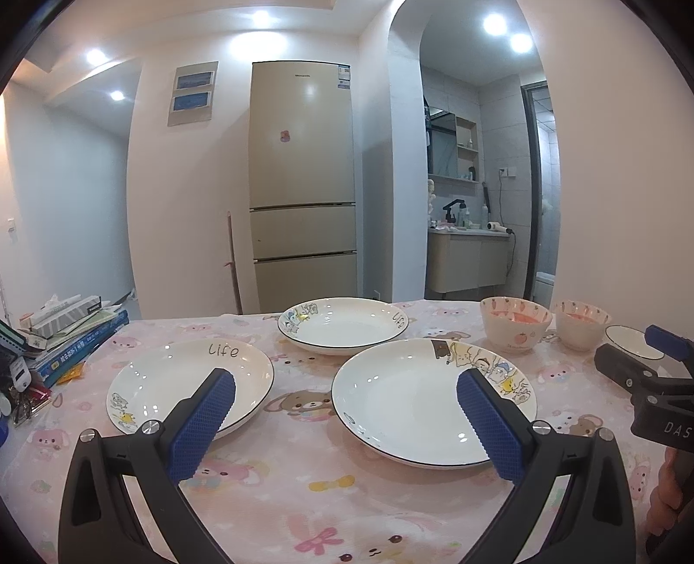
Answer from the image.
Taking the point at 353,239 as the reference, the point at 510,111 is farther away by 0.3 m.
